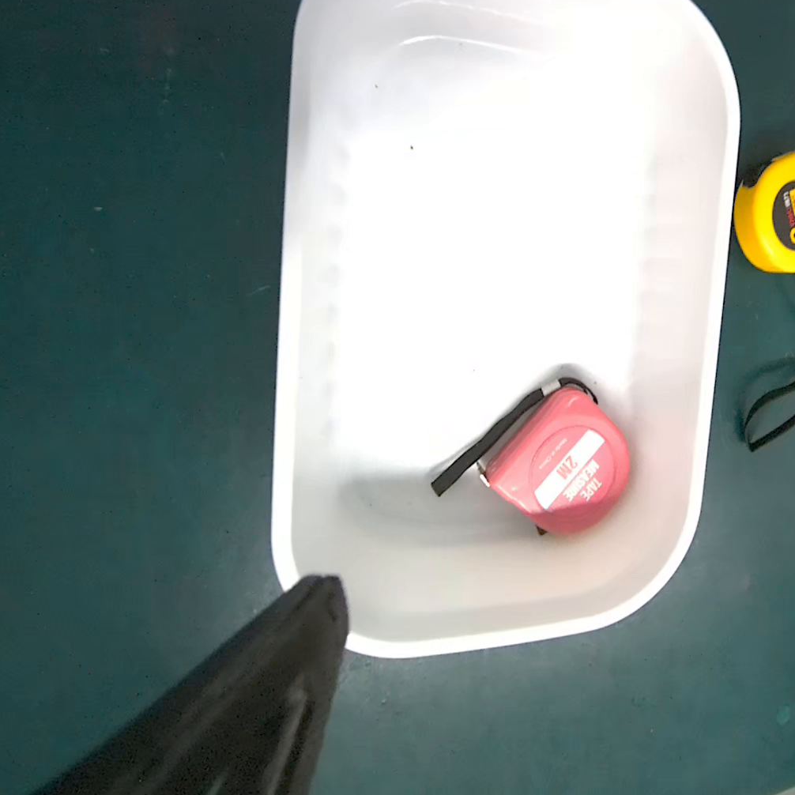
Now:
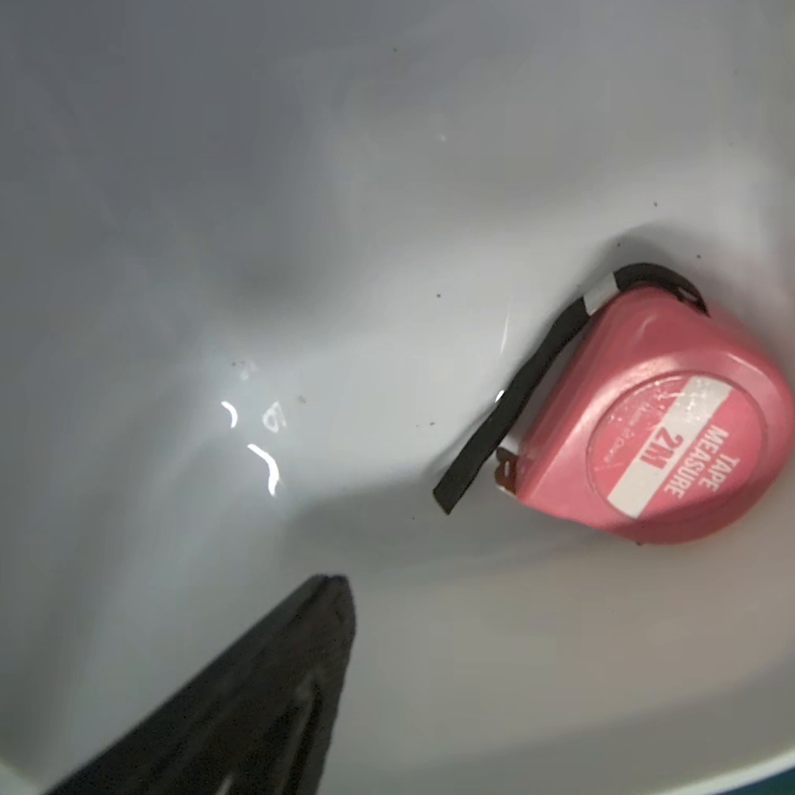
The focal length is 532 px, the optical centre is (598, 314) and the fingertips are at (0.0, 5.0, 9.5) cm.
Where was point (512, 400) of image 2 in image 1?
[491, 436]
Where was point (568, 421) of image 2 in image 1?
[526, 442]
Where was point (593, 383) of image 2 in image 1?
[541, 426]
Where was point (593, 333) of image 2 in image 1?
[544, 404]
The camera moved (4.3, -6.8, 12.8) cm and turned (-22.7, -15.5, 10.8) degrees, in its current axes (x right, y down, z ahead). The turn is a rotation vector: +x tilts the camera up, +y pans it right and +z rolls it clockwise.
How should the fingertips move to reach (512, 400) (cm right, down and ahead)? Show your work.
Match in image 1: (491, 436)
Lens distortion: small
Corrected for the turn = (491, 436) rotated by (22.7, 15.5, -10.8) degrees = (642, 226)
Parallax in y = 226 - 400 = -174 px
Pixels from centre = 226 - 314 = -88 px
Depth = (focal length * move down - pixels from centre * move ahead) / parallax = (532 * (-6.8) - (-88) * 12.8) / (-174) = (-3617.6 - (-1126.4)) / (-174) = -2491.2 / (-174) = 14.3 cm
Right of the camera = (x - centre x) * depth / focal length = (512 - 598) * 14.3 / 532 = -2.3 cm
Down from the camera = (y - centre y) * depth / focal length = (400 - 314) * 14.3 / 532 = 2.3 cm
From the fingertips = (right, down, depth) - fingertips = (-2.3, 2.3, 14.3) - (0.0, 5.0, 9.5) = (-2.3, -2.7, 4.8) cm
Is that point where the fingertips would close? no
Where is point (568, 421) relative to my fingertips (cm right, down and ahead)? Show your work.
Match in image 1: (526, 442)
Lens distortion: small
Corrected for the turn = (526, 442) rotated by (22.7, 15.5, -10.8) degrees = (677, 225)
Parallax in y = 225 - 421 = -196 px
Pixels from centre = 225 - 314 = -89 px
Depth = (focal length * move down - pixels from centre * move ahead) / parallax = (532 * (-6.8) - (-89) * 12.8) / (-196) = (-3617.6 - (-1139.2)) / (-196) = -2478.4 / (-196) = 12.6 cm
Right of the camera ≈ -0.7 cm
Down from the camera ≈ 2.4 cm
From the fingertips = (right, down, depth) - fingertips = (-0.7, 2.4, 12.6) - (0.0, 5.0, 9.5) = (-0.7, -2.6, 3.1) cm
Is that point where the fingertips would close? no
